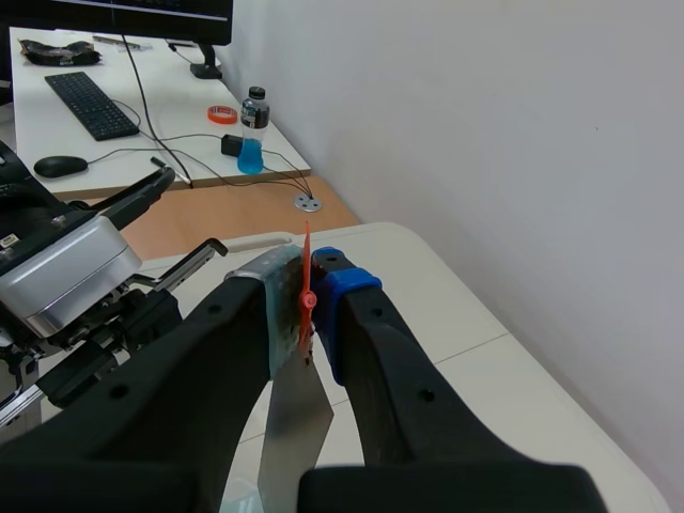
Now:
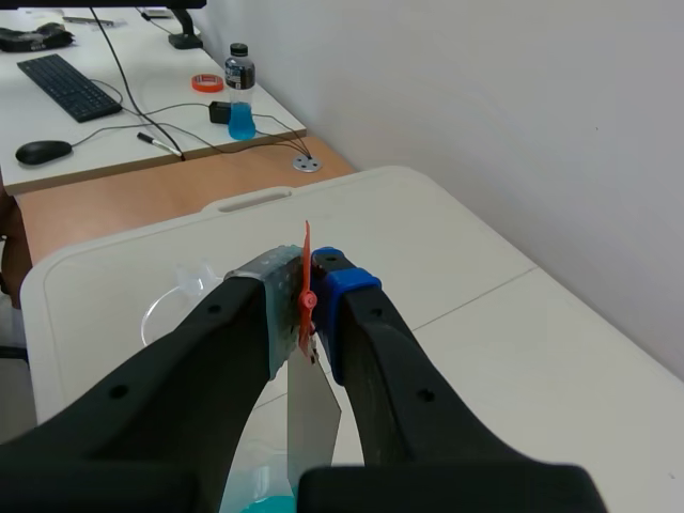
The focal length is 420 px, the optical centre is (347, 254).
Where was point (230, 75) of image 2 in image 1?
[245, 114]
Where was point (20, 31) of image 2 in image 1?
[51, 46]
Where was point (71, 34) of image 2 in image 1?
[99, 54]
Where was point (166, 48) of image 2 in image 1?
[187, 76]
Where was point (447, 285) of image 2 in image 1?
[424, 343]
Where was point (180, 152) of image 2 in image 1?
[189, 179]
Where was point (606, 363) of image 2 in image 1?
[560, 431]
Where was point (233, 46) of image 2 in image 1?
[252, 89]
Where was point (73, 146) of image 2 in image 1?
[89, 164]
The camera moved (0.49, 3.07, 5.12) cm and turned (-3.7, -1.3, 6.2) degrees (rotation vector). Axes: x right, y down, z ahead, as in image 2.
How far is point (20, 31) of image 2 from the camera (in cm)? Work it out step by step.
Same point in image 1: (51, 46)
Lens distortion: small
Corrected for the turn = (51, 46) rotated by (3.7, 1.3, -6.2) degrees = (33, 49)
Shift in y = 49 − 31 = 18 px
Pixels from centre = 49 − 254 = -205 px
Depth = (focal length × move down − pixels from centre × move ahead) ÷ shift = (420 × 3.07 − (-205) × 5.12) ÷ 18 = (1289.4 − (-1049.6)) ÷ 18 = 2339 ÷ 18 = 129.9 cm
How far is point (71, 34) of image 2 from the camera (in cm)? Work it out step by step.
Same point in image 1: (99, 54)
Lens distortion: small
Corrected for the turn = (99, 54) rotated by (3.7, 1.3, -6.2) degrees = (82, 51)
Shift in y = 51 − 34 = 17 px
Pixels from centre = 51 − 254 = -203 px
Depth = (focal length × move down − pixels from centre × move ahead) ÷ shift = (420 × 3.07 − (-203) × 5.12) ÷ 17 = (1289.4 − (-1039.36)) ÷ 17 = 2328.76 ÷ 17 = 137.0 cm
